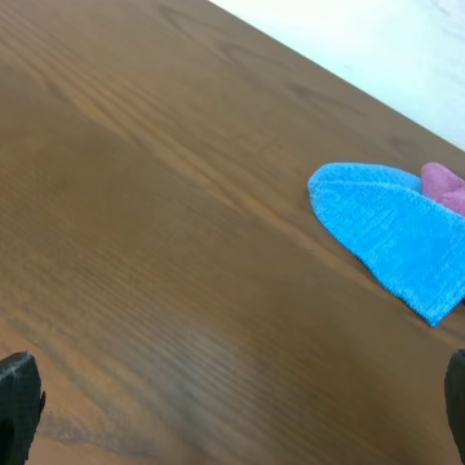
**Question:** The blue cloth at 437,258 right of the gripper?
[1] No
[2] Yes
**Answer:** 2

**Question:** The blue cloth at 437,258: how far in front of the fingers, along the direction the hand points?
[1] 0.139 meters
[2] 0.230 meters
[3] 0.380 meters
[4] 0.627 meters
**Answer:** 2

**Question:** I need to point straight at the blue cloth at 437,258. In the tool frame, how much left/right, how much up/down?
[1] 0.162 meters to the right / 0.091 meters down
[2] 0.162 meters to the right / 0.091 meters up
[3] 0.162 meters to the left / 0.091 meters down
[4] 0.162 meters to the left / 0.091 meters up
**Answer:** 1

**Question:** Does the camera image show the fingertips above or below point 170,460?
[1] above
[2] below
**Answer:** 1

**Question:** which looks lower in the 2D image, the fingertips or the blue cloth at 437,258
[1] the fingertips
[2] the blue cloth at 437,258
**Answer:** 1

